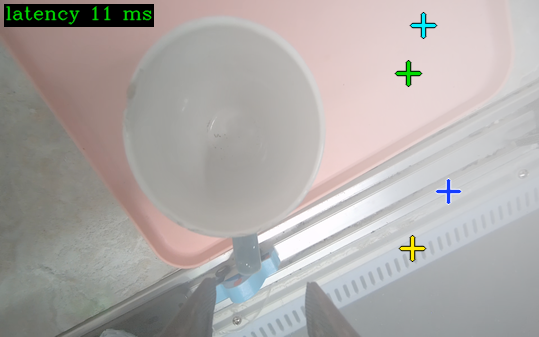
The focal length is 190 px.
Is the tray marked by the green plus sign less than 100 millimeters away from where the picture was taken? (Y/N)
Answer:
N
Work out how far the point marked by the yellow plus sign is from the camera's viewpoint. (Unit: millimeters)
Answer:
213 millimeters
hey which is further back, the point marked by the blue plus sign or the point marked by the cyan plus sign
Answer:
the point marked by the blue plus sign
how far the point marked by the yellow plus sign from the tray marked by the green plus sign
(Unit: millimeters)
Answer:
173 millimeters
